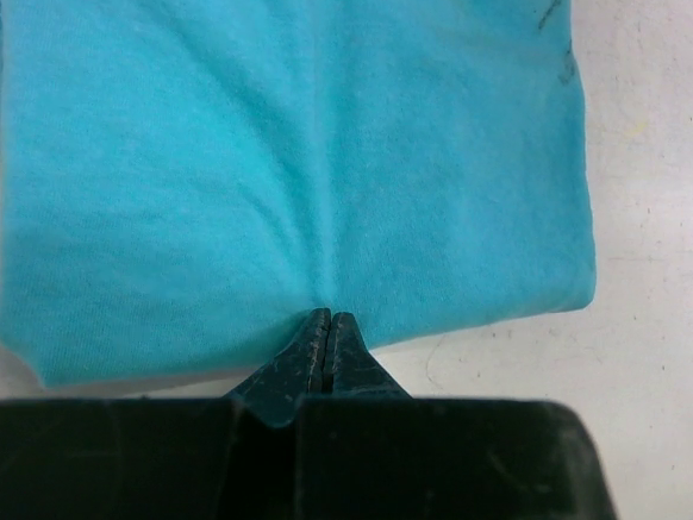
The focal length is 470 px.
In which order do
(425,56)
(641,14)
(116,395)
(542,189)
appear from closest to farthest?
(116,395)
(425,56)
(542,189)
(641,14)

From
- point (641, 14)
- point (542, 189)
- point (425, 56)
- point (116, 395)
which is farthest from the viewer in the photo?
point (641, 14)

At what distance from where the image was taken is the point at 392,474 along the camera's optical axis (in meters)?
0.031

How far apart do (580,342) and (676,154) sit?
0.132 metres

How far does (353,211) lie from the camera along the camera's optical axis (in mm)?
144

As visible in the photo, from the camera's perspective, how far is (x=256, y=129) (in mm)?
130

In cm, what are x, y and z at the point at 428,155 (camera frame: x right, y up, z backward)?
(2.6, 3.3, -15.0)

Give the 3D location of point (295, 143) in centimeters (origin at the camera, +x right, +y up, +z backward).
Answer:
(-1.4, 3.3, -13.3)

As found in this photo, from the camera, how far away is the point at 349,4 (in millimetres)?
140

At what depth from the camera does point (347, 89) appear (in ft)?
0.461

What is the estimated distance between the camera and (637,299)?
0.250 metres

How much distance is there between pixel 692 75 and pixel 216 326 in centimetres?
30.6

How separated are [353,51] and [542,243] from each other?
93mm

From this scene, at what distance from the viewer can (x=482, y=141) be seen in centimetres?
15.9

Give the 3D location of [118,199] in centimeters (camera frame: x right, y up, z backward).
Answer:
(-5.5, 1.5, -11.4)

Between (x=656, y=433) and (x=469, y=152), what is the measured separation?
22.2 centimetres

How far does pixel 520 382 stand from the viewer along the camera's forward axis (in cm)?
20.7

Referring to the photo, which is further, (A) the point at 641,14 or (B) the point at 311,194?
(A) the point at 641,14

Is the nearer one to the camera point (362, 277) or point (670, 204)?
point (362, 277)

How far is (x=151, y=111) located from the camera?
0.386ft

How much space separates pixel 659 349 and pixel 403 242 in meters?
0.205

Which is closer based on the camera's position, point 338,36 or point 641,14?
point 338,36

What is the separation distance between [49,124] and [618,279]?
0.252m
